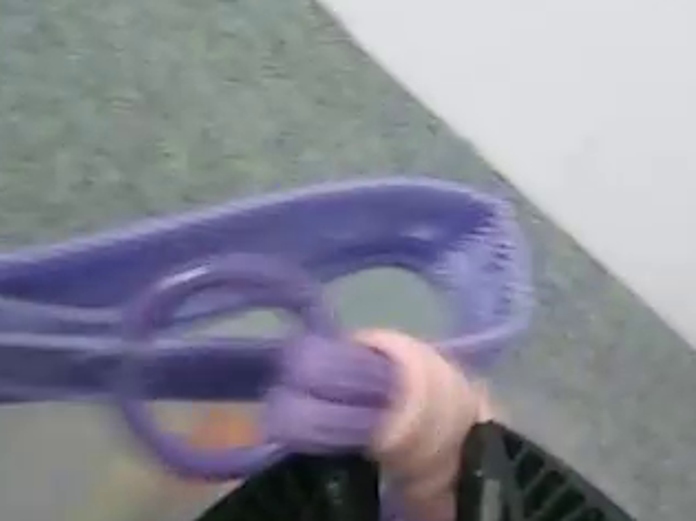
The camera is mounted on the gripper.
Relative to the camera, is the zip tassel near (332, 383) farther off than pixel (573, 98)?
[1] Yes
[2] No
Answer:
[2]
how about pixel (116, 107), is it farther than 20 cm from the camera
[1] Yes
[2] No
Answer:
[1]
